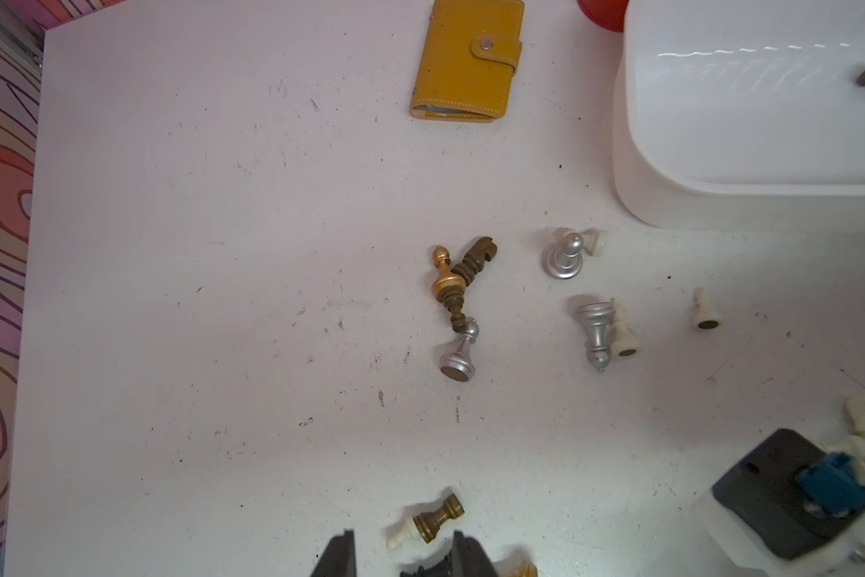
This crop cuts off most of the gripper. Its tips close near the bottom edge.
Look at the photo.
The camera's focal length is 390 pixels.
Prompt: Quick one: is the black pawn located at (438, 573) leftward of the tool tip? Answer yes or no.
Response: no

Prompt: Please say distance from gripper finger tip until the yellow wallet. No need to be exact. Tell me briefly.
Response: I estimate 0.36 m.

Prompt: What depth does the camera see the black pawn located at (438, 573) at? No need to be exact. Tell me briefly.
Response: Depth: 0.24 m.

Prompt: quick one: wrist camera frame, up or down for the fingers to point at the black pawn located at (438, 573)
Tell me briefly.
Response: It's down.

